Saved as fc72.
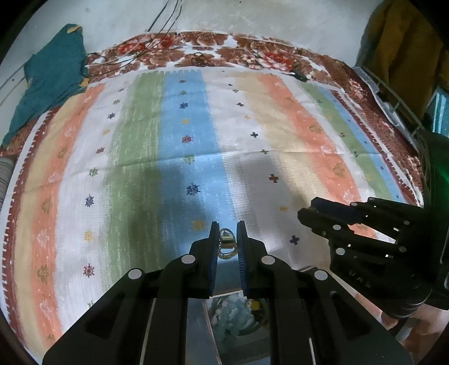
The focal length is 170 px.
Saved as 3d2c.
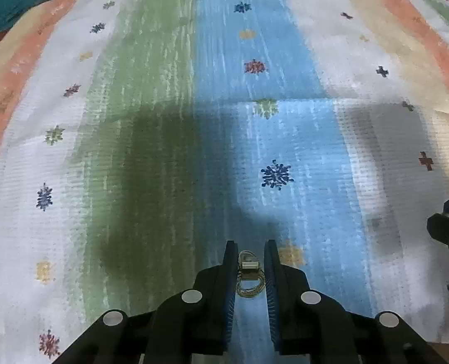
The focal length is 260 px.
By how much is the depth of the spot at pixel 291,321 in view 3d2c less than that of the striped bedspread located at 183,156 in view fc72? 236 mm
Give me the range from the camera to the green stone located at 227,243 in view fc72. 114 mm
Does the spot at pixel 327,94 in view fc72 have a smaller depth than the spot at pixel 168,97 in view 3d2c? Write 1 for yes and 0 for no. 0
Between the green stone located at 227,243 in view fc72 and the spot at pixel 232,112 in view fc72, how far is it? 343 mm
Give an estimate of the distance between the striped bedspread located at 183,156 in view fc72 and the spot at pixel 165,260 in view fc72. 179 mm
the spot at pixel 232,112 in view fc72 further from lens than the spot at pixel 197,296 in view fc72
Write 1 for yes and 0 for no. 1
